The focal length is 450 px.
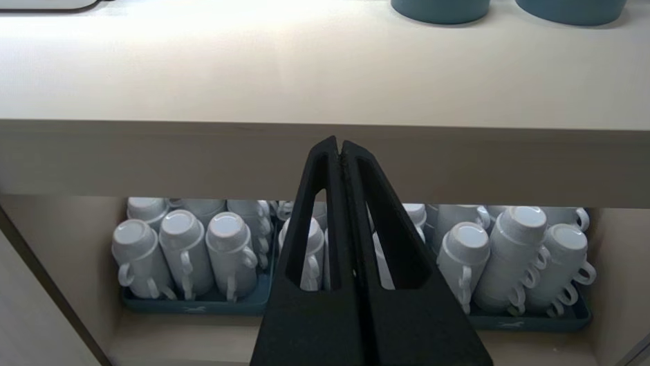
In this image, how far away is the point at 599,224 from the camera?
0.756 meters

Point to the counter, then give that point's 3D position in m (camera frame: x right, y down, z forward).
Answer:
(300, 78), at (-0.024, -0.101, 0.435)

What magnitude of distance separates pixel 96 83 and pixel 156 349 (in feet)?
1.685

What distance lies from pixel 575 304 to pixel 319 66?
0.628 metres

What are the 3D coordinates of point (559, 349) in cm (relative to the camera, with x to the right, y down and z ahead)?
(39.1, 27.9, 78.0)

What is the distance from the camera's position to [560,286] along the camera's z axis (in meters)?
0.759

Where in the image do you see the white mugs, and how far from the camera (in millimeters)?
(182, 251), 717 millimeters

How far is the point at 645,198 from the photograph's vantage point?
0.448m

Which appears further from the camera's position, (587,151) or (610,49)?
(610,49)

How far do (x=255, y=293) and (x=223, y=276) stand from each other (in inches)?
3.06

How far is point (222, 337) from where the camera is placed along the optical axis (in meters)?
0.778

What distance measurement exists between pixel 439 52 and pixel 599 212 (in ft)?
1.534

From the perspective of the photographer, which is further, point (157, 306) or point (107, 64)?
point (157, 306)

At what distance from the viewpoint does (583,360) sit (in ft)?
2.523

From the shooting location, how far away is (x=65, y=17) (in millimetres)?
533

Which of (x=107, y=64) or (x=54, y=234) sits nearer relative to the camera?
(x=107, y=64)

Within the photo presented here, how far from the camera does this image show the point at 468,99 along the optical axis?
413 mm

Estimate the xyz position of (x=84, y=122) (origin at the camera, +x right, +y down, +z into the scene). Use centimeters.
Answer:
(-21.0, -5.3, 38.1)

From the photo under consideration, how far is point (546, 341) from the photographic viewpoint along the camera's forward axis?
0.789 m
